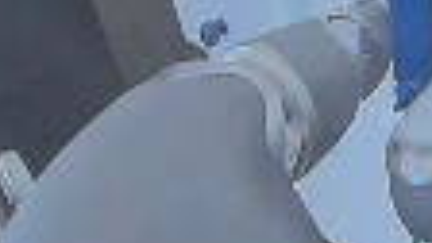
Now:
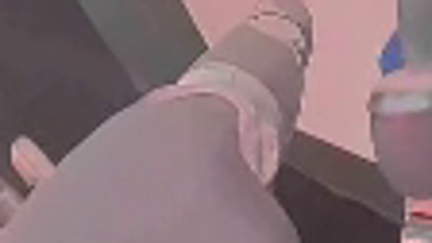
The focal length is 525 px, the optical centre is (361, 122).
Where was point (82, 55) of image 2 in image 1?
[89, 67]
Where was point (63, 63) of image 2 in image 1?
[68, 69]
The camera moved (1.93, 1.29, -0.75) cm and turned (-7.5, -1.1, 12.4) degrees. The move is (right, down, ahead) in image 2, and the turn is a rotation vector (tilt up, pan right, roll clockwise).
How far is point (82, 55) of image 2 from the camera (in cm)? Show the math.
Match in image 1: (89, 67)
Lens distortion: too large to triangulate
Depth by eye ≈ 111.6 cm
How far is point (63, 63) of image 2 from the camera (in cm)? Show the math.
Match in image 1: (68, 69)
Lens distortion: too large to triangulate
Depth by eye ≈ 110.5 cm
